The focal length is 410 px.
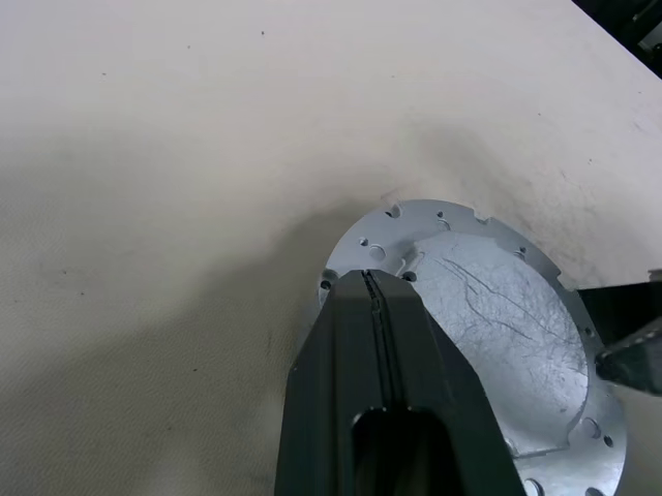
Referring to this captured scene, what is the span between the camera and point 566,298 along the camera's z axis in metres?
0.127

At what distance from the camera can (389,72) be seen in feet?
0.675

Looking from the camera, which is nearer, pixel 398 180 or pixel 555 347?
pixel 555 347

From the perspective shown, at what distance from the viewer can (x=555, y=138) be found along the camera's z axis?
0.831 ft

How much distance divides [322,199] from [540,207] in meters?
0.128

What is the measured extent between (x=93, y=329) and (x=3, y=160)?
0.177 ft

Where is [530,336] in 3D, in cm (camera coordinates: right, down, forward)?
(5.4, 2.3, 10.9)

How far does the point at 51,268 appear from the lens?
0.340ft

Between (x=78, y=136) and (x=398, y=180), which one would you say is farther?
(x=398, y=180)

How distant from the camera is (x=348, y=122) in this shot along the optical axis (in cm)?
17.7

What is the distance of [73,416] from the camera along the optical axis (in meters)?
0.092

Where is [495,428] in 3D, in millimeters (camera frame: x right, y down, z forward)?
(23, 25, 58)

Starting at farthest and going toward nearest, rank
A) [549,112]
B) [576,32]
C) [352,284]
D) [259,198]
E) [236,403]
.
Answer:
[576,32]
[549,112]
[259,198]
[236,403]
[352,284]

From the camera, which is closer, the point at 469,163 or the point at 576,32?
the point at 469,163

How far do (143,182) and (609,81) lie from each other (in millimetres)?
386

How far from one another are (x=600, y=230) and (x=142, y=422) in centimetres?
24.2

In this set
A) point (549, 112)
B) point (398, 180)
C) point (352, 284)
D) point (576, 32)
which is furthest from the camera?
point (576, 32)

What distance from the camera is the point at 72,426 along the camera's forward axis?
3.61 inches

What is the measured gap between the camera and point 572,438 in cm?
10.0

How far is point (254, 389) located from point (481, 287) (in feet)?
0.226

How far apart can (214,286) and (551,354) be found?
0.314 feet

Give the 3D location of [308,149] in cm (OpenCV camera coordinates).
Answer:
(-0.9, -3.9, 16.0)

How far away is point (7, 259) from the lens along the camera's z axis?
0.100 meters
